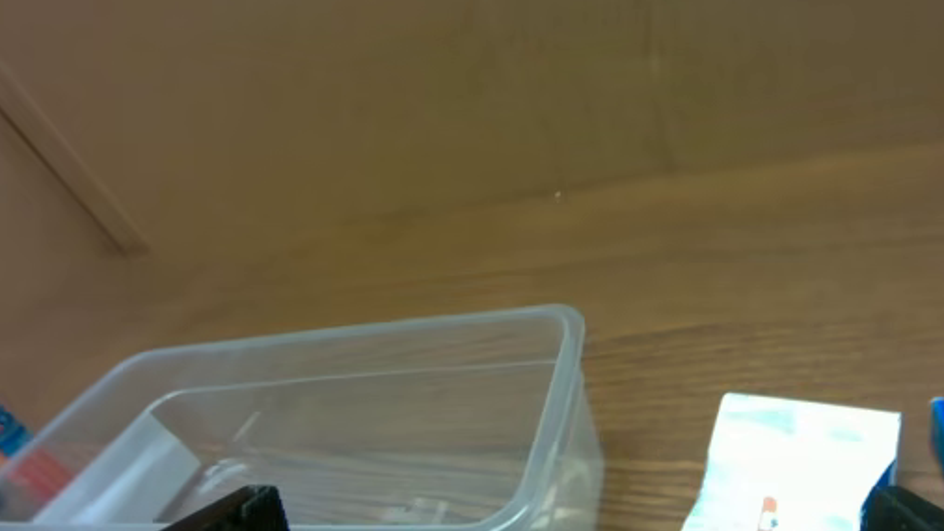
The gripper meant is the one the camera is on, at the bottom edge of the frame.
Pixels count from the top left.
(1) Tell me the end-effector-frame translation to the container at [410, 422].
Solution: 3.8 in left; 6.1 in down; 9.3 in forward
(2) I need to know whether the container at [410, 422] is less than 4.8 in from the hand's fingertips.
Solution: No
